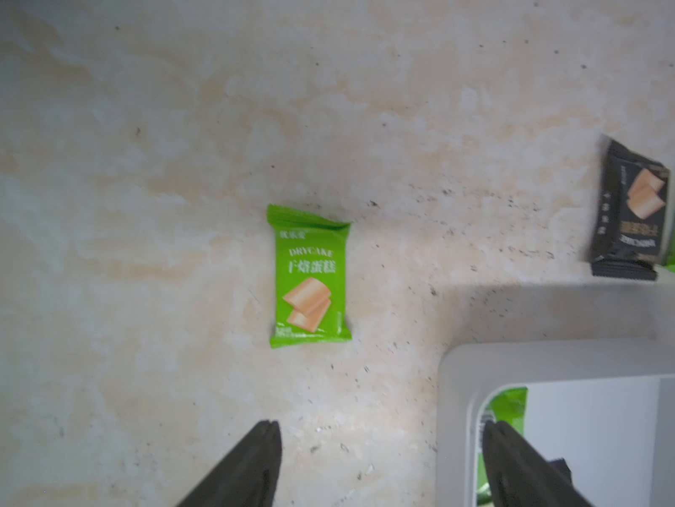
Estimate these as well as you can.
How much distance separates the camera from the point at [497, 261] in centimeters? 19.3
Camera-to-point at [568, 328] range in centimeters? 19.5
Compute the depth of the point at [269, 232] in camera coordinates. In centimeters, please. 19.4
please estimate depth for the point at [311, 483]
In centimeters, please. 20.0
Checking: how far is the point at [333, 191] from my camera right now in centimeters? 19.2
